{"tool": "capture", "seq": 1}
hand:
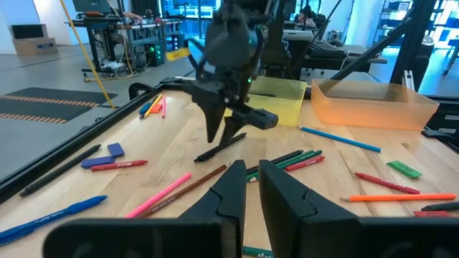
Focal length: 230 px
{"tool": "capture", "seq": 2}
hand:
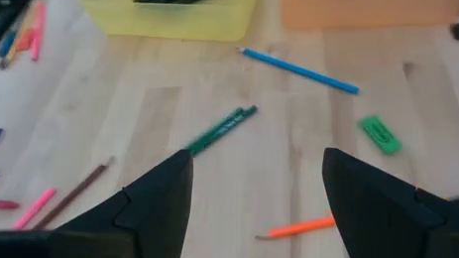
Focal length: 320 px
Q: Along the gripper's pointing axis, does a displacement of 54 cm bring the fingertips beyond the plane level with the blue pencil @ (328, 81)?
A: yes
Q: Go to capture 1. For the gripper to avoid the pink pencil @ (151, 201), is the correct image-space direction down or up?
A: up
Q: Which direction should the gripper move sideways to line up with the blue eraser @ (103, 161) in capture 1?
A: left
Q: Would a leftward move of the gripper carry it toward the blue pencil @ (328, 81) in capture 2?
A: no
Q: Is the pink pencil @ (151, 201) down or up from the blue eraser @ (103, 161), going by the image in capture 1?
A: down
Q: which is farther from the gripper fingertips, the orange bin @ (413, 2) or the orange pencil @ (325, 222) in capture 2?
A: orange bin
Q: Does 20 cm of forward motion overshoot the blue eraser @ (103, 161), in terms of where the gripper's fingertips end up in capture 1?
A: no
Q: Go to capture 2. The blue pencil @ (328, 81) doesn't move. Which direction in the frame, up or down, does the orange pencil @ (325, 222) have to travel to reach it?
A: up
